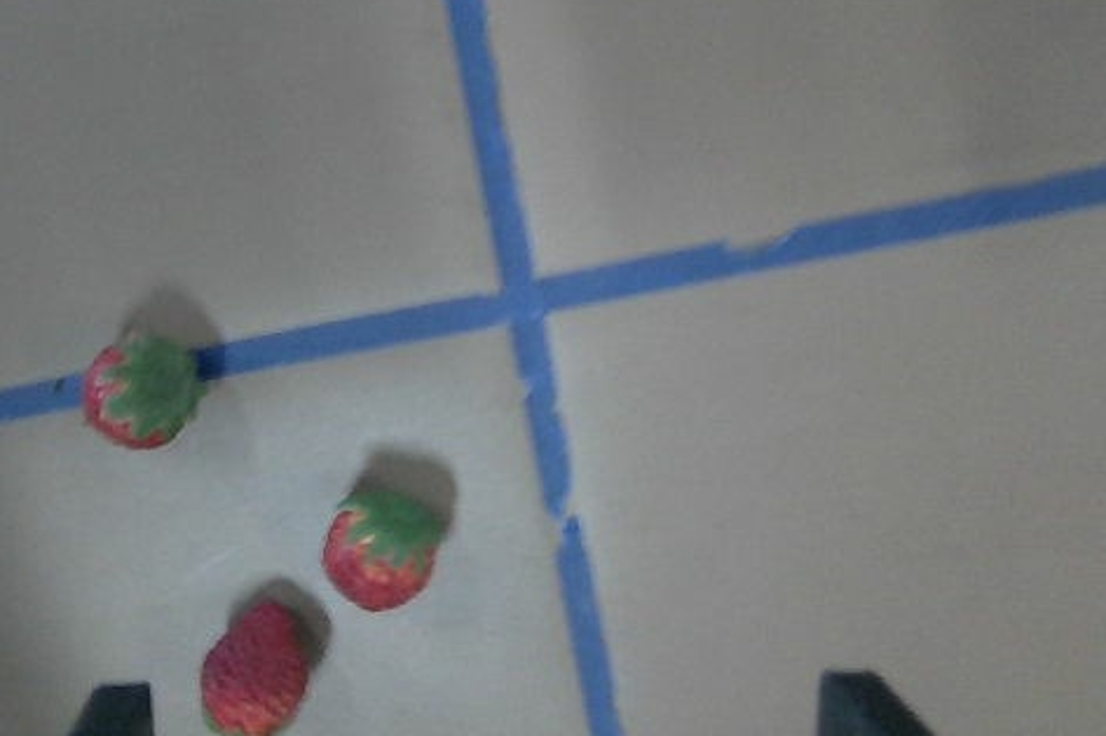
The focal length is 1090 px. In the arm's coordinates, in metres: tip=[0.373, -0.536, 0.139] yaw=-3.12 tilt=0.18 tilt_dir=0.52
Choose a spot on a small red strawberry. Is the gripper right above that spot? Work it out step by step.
Small red strawberry: pixel (141, 392)
Going straight down, the gripper lands at: (528, 419)
Error right in the picture: about -0.100 m
Error up in the picture: about 0.013 m
Picture right, in the arm's axes = (cos(yaw), sin(yaw)) = (cos(-3.12), sin(-3.12)) = (-1.000, -0.022)
Picture up, in the arm's axes = (-sin(yaw), cos(yaw)) = (0.022, -1.000)
Move = error right * picture right + error up * picture up = -0.100 * (-1.000, -0.022) + 0.013 * (0.022, -1.000) = (0.100, -0.011) m
New position = tip + move = (0.373, -0.536) + (0.100, -0.011) = (0.473, -0.547) m
Distance to move = sqrt(0.100^2 + (-0.011)^2) = 0.101 m
Lined up (within 0.02 m)? 0.101 >= 0.02, so no
